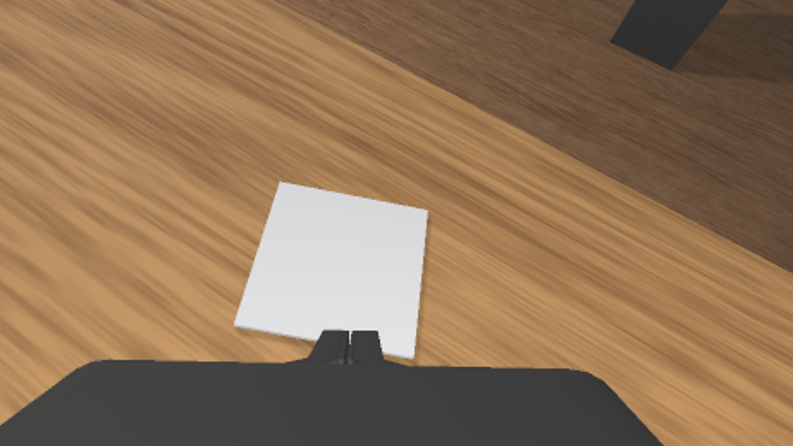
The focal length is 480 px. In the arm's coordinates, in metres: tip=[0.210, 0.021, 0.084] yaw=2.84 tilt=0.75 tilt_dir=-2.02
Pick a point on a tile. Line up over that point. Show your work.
Tile: pixel (338, 269)
Spot straight below the gripper: (337, 399)
Error right in the picture ~ -0.004 m
Error up in the picture ~ 0.066 m
Picture right, in the arm's axes = (cos(yaw), sin(yaw)) = (cos(2.84), sin(2.84)) = (-0.955, 0.297)
Picture up, in the arm's axes = (-sin(yaw), cos(yaw)) = (-0.297, -0.955)
Move = error right * picture right + error up * picture up = -0.004 * (-0.955, 0.297) + 0.066 * (-0.297, -0.955) = (-0.016, -0.064) m
New position = tip + move = (0.210, 0.021) + (-0.016, -0.064) = (0.194, -0.043) m
Distance to move = sqrt((-0.016)**2 + (-0.064)**2) = 0.066 m
Already lined up (within 0.02 m)? 0.066 >= 0.02, so no
